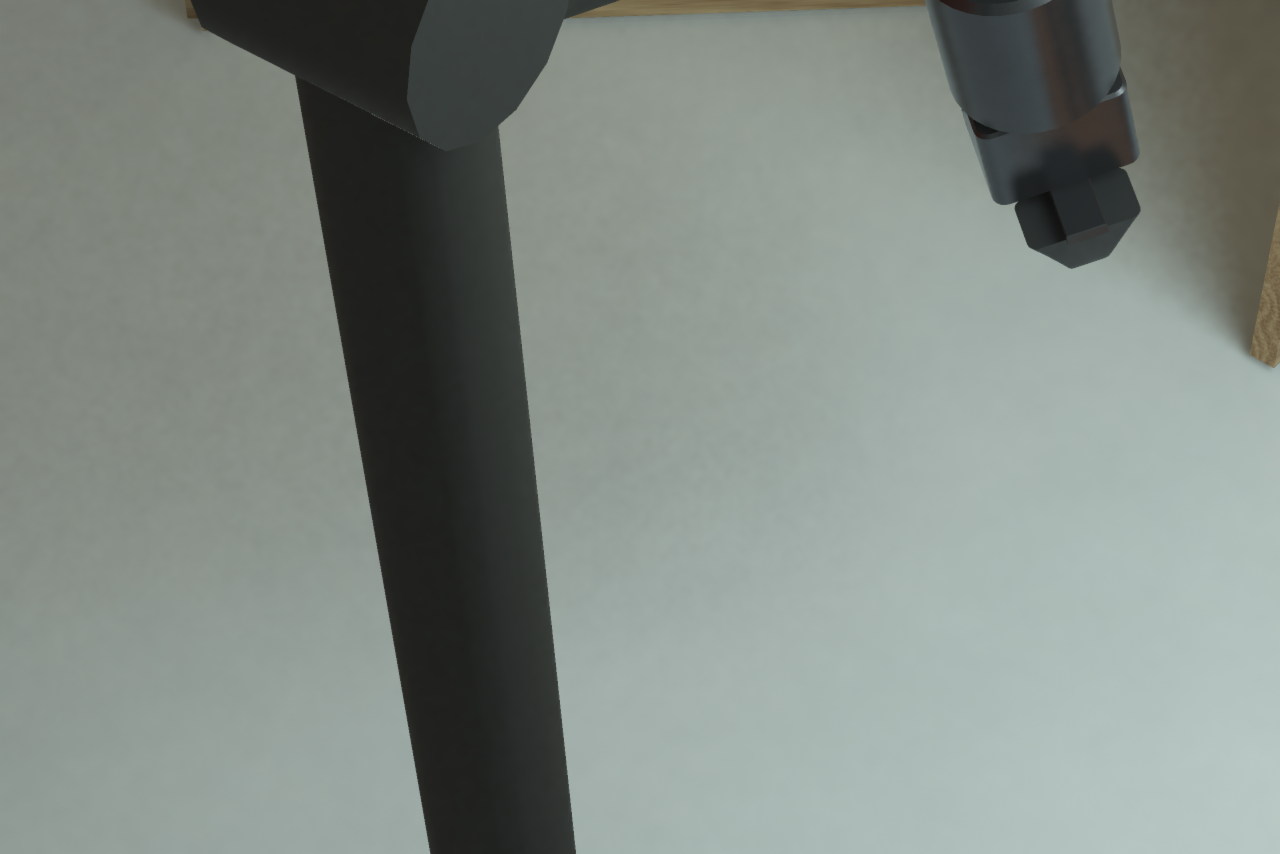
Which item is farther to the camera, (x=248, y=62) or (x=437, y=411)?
(x=248, y=62)

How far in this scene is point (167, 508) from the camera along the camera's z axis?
1.44m

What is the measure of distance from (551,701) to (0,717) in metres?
0.49

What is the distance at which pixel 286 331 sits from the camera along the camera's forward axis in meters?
1.52

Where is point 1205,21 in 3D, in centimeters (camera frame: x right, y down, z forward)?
(31.1, -22.3, 167.5)

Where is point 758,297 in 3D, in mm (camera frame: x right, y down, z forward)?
(59, -65, 1531)

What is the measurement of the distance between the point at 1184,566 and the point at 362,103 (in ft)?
2.55

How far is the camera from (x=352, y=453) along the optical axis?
1460mm

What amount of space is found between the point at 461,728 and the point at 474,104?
26.3cm

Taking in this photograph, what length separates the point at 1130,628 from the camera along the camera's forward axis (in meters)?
1.38

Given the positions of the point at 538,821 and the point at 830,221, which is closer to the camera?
the point at 538,821

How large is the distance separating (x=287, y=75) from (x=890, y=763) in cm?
55.3

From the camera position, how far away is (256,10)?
2.328 feet

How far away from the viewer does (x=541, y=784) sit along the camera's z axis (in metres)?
0.96

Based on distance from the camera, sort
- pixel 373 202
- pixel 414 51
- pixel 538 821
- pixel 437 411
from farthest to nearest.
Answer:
pixel 538 821 → pixel 437 411 → pixel 373 202 → pixel 414 51

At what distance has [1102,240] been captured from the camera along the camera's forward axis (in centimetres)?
115.2

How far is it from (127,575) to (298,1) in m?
0.74

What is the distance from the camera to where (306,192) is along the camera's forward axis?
158.7 cm

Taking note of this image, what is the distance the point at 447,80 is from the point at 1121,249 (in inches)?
35.29

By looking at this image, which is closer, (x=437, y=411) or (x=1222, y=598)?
(x=437, y=411)

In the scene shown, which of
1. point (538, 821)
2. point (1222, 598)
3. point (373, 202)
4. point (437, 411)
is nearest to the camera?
point (373, 202)

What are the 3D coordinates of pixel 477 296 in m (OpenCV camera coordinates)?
(-0.042, -0.034, 0.784)

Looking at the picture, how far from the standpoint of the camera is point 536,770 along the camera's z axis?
0.95 meters
